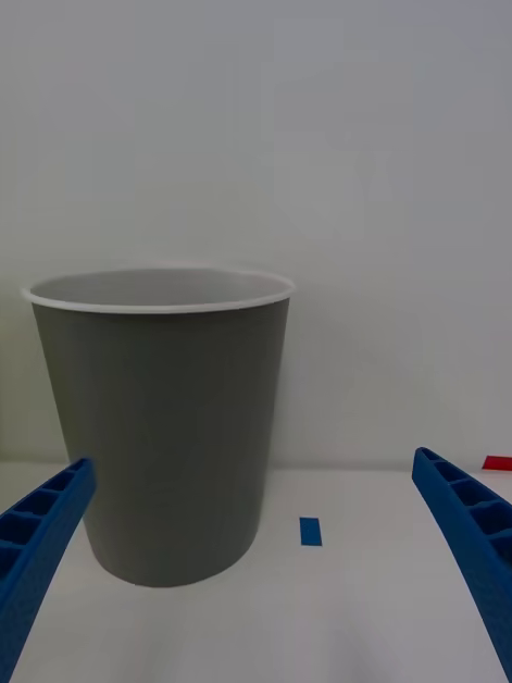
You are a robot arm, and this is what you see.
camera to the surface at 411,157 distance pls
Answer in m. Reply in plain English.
Approximately 0.399m.
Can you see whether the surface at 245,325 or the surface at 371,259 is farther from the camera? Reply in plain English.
The surface at 371,259 sits farther back.
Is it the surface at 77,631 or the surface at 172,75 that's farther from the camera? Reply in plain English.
The more distant is the surface at 172,75.
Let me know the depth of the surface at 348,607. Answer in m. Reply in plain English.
I'd estimate 0.322m.
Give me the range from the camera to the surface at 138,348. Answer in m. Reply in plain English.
Its depth is about 0.255m.
